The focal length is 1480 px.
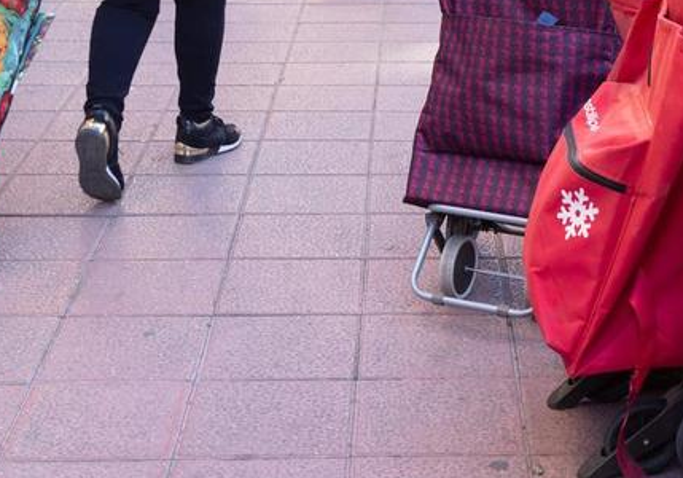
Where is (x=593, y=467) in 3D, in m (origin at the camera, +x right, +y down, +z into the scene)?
(0.55, 0.50, 3.24)

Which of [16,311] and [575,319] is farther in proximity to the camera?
[16,311]

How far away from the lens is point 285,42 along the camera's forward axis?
6.76m

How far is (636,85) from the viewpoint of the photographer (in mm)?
3109

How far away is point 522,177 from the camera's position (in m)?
3.88

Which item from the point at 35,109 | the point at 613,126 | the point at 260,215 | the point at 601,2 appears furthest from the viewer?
the point at 35,109

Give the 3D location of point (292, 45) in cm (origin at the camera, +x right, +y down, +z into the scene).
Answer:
(-22, -88, 670)

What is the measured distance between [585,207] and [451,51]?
3.01 ft

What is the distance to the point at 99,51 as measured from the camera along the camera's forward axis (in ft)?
16.2

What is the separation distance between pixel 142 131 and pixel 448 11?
2077 millimetres

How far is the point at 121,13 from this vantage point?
4.95 metres

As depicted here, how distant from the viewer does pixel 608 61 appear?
11.9ft

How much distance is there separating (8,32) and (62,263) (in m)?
0.70

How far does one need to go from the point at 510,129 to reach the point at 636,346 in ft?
2.82

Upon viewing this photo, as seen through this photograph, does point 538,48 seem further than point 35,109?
No

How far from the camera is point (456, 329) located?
399 cm

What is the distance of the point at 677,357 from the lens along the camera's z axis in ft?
10.2

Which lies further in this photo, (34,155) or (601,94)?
(34,155)

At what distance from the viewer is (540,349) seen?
3.86 metres

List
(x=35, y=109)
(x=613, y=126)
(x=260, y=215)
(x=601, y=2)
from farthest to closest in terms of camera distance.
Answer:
(x=35, y=109) > (x=260, y=215) > (x=601, y=2) > (x=613, y=126)

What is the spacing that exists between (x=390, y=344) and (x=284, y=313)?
1.16 feet

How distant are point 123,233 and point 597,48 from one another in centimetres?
174

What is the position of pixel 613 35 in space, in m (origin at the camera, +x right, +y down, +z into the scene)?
(0.67, -0.50, 3.61)
